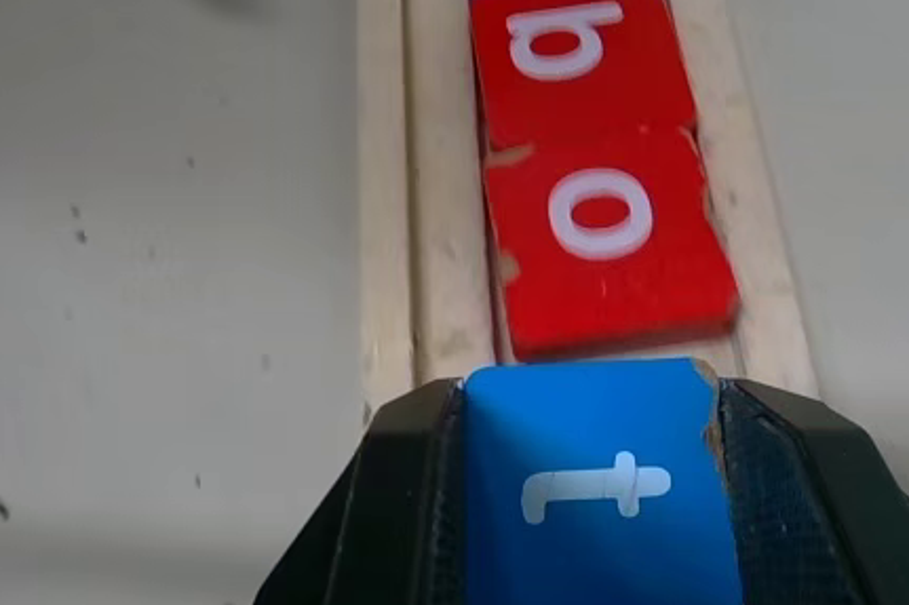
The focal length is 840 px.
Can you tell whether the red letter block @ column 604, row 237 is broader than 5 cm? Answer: Nope
